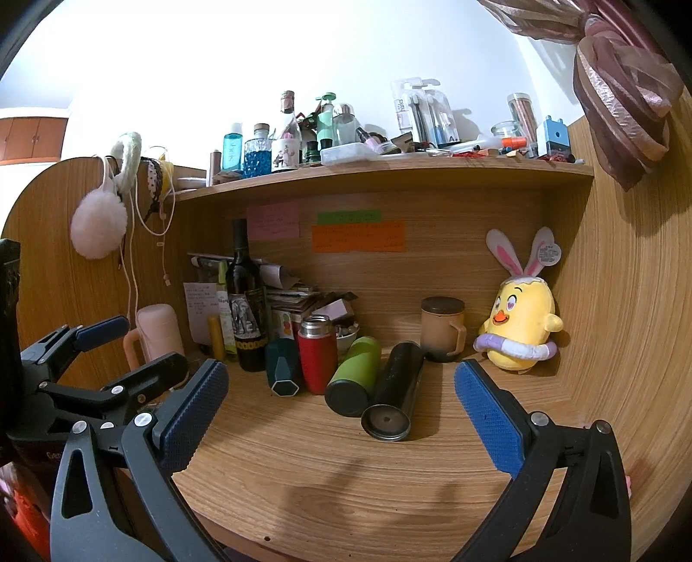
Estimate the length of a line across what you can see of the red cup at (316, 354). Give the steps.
True span ≈ 5.9 cm
Endpoints: (300, 356), (337, 352)
Apparent span = √((337 − 300)² + (356 − 352)²) = 37 px
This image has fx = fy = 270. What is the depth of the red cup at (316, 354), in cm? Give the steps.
Distance from the camera = focal length × true span / apparent span = 270 × 5.9 / 37 = 43.1 cm
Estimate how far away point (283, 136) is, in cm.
38.9
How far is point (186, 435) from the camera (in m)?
0.068
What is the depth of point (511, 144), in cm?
29.1
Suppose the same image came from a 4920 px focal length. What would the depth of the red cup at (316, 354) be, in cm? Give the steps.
Distance from the camera = focal length × true span / apparent span = 4920 × 5.9 / 37 = 784.5 cm
